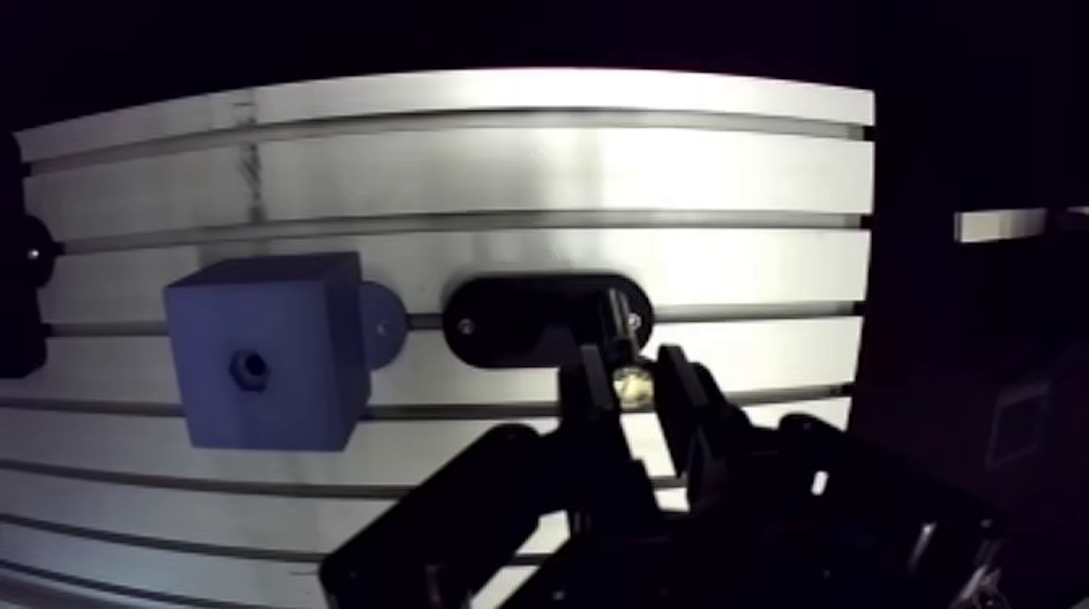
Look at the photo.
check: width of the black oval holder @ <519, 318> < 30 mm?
no
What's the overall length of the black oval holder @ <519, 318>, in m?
around 0.104 m
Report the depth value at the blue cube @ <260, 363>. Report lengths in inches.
around 9.8 in
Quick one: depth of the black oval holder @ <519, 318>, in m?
around 0.298 m
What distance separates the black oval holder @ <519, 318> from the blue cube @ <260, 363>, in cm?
around 12.2 cm
